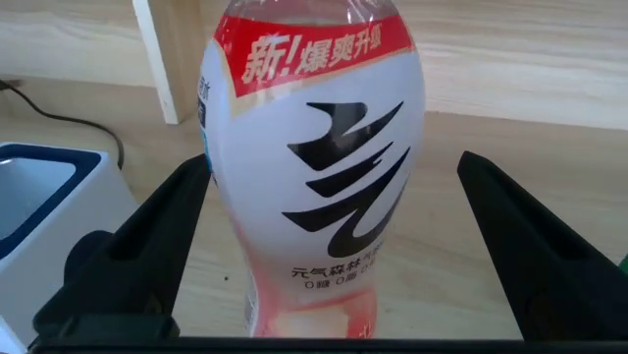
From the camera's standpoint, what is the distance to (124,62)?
1.507 feet

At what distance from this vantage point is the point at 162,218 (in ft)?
0.292

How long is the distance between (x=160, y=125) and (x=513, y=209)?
411 millimetres

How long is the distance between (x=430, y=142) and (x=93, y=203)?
334 mm

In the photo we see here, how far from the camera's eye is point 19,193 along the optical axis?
21.7cm

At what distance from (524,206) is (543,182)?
11.63 inches

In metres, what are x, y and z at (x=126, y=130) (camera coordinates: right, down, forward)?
(-0.235, -0.059, 0.402)

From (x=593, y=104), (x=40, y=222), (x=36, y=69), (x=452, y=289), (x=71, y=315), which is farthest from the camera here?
(x=36, y=69)

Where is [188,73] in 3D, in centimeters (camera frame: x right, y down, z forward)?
(-15.7, -13.1, 40.3)

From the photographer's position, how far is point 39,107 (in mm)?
452

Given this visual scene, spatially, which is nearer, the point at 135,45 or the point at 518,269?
the point at 518,269

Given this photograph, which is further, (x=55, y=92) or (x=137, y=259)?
(x=55, y=92)

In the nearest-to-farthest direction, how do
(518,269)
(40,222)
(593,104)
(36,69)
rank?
(518,269), (40,222), (593,104), (36,69)

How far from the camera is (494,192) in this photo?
0.330 feet

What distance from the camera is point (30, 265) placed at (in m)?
0.174

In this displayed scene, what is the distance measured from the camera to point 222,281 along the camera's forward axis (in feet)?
0.775

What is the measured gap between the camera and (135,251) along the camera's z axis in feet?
0.263

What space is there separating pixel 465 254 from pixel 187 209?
0.237m

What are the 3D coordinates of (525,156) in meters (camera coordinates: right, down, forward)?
(0.235, -0.023, 0.357)

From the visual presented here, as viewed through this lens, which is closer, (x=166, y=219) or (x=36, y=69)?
(x=166, y=219)

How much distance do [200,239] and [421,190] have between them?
21.4cm

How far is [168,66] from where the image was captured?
1.200 ft

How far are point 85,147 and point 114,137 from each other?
34 mm
